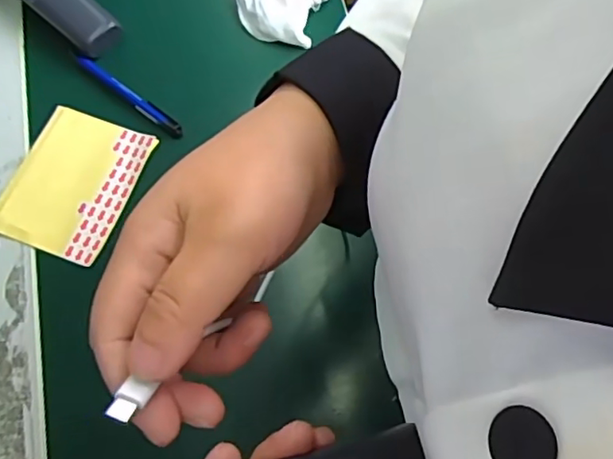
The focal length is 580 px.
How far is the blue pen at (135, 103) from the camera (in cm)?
50.9
